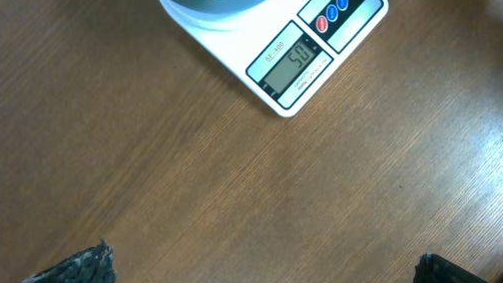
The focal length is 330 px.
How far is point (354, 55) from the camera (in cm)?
32.6
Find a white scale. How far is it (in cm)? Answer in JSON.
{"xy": [283, 42], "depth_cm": 30.8}
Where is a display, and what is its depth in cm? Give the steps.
Pixel: (299, 57)
Opposite edges: (271, 86), (308, 47)
Span in pixels = √((308 − 271)² + (86 − 47)²) = 54 px
True span ≈ 5.1 cm
Distance from the camera = focal length × true span / span in pixels = 330 × 5.1 / 54 = 31.2 cm
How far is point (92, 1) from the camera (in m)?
0.340
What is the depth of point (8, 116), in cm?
33.7
